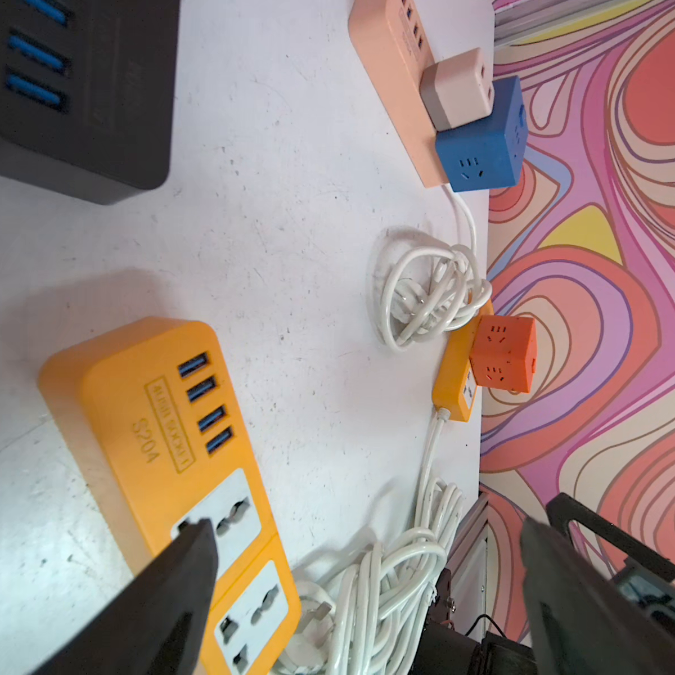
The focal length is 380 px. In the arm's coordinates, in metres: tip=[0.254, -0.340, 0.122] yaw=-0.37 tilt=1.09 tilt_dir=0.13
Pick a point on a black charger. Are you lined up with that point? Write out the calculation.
Black charger: pixel (56, 90)
Spot straight below the gripper: (177, 478)
Gap right in the picture ≈ -0.034 m
Gap up in the picture ≈ 0.112 m
Picture right, in the arm's axes = (cos(yaw), sin(yaw)) = (cos(-0.37), sin(-0.37)) = (0.932, -0.362)
Picture up, in the arm's axes = (-sin(yaw), cos(yaw)) = (0.362, 0.932)
Move = gap right * picture right + gap up * picture up = -0.034 * (0.932, -0.362) + 0.112 * (0.362, 0.932) = (0.009, 0.117) m
Goal = tip + move = (0.254, -0.340) + (0.009, 0.117) = (0.263, -0.223) m
Distance to move = sqrt(0.009^2 + 0.117^2) = 0.117 m
Lined up (within 0.02 m)? 0.117 >= 0.02, so no
